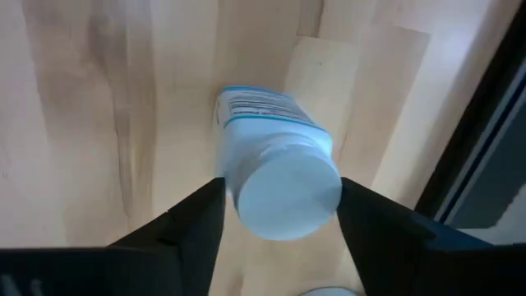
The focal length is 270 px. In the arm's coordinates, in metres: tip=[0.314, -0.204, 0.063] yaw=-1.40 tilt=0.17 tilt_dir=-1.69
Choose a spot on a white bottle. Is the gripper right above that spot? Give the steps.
White bottle: pixel (275, 168)
Spot straight below the gripper: (286, 192)
Gap right in the picture ≈ -0.008 m
Gap up in the picture ≈ 0.019 m
Picture right, in the arm's axes = (cos(yaw), sin(yaw)) = (cos(-1.40), sin(-1.40)) = (0.170, -0.985)
Picture up, in the arm's axes = (-sin(yaw), cos(yaw)) = (0.985, 0.170)
Move = gap right × picture right + gap up × picture up = -0.008 × (0.170, -0.985) + 0.019 × (0.985, 0.170) = (0.017, 0.011) m
Target = tip + move = (0.314, -0.204) + (0.017, 0.011) = (0.331, -0.193) m
Distance to move = √(0.017² + 0.011²) = 0.02025 m
Lined up (within 0.02 m)? 0.02025 ≥ 0.02, so no
